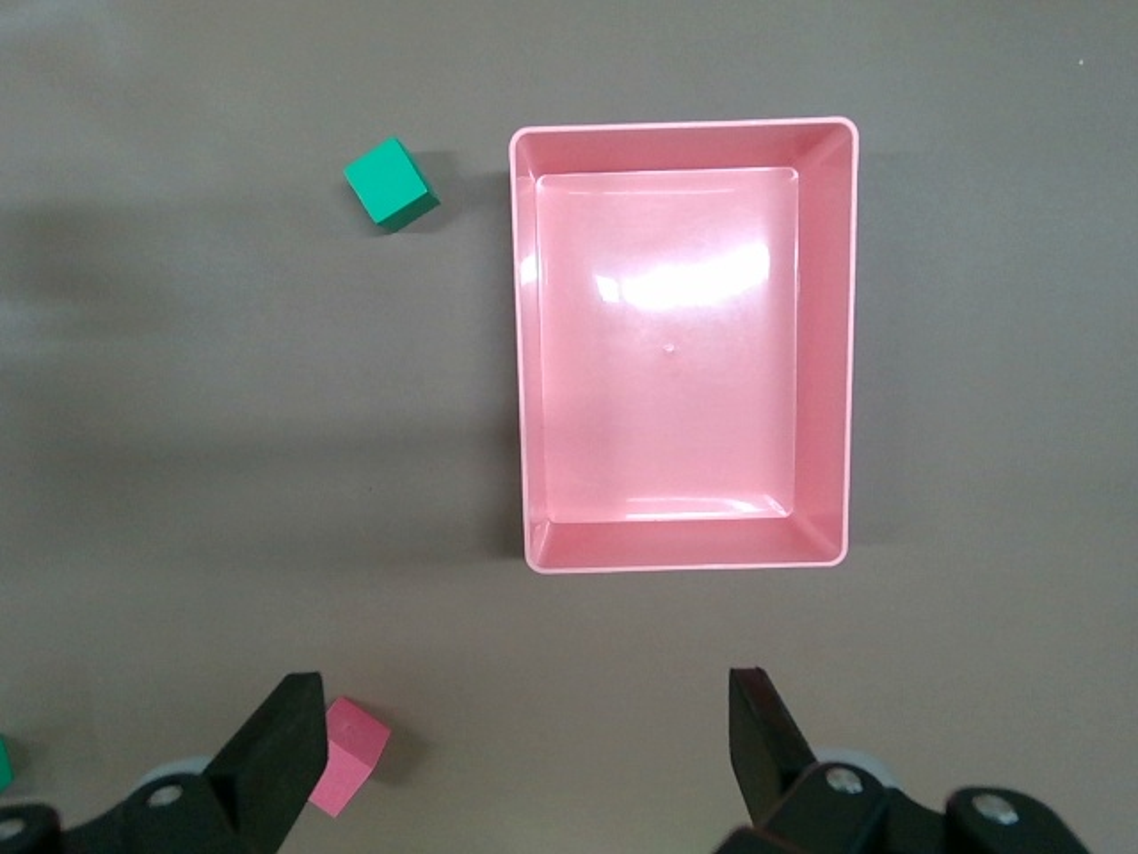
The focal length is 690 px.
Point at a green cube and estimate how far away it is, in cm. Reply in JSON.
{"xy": [393, 191], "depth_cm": 52.8}
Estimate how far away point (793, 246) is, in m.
0.572
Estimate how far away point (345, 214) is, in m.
0.578
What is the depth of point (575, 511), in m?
0.612
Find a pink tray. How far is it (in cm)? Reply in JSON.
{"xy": [685, 249], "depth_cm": 57.5}
